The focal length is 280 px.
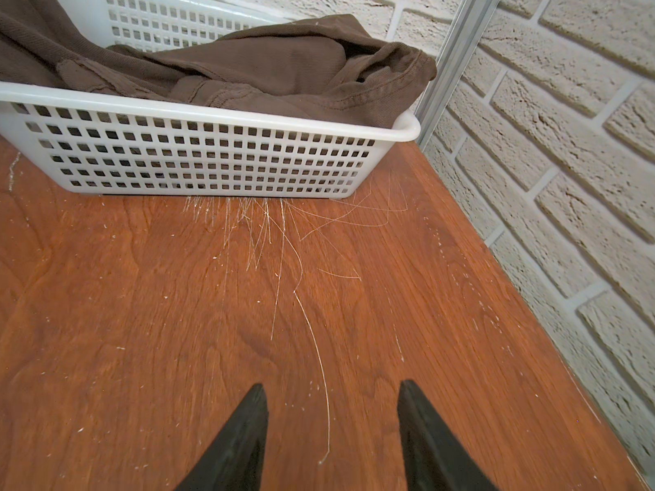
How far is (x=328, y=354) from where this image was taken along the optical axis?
0.209 m

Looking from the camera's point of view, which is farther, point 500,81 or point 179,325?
point 500,81

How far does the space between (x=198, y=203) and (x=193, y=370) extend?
0.148m

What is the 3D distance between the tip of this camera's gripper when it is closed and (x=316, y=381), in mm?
108

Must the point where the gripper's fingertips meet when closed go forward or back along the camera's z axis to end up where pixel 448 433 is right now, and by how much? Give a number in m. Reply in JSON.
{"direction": "back", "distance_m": 0.026}

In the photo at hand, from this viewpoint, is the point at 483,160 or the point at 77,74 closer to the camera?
the point at 77,74

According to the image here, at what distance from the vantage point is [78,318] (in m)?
0.187

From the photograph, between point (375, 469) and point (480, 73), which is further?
point (480, 73)

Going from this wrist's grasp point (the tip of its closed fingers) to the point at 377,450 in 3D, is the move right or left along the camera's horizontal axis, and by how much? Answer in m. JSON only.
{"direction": "right", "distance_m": 0.030}

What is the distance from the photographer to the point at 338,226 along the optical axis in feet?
0.974

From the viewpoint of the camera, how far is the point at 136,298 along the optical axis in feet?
0.667

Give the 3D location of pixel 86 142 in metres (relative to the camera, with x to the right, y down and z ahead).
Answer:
(-0.166, -0.067, 0.195)

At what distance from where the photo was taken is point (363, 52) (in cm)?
34.0

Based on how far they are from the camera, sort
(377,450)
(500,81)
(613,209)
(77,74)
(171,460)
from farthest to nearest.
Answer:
(500,81) → (613,209) → (77,74) → (377,450) → (171,460)

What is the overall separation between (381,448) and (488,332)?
0.495 ft

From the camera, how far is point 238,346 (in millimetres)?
198

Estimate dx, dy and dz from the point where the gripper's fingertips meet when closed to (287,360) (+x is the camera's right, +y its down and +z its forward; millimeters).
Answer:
(-30, 28, 104)

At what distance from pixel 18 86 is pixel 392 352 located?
0.285 meters

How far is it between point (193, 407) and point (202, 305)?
0.065m

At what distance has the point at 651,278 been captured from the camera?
0.780ft

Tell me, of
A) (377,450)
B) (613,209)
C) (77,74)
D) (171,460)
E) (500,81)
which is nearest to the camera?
(171,460)

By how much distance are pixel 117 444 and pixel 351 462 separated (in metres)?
0.131

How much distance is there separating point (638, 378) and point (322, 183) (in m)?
0.348

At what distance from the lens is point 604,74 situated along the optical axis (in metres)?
0.263

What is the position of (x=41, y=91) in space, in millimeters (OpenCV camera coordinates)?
(-161, -82, 159)

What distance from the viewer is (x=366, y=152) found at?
0.838 feet

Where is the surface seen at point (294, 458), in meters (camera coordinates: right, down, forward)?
(-0.019, 0.118, 0.166)
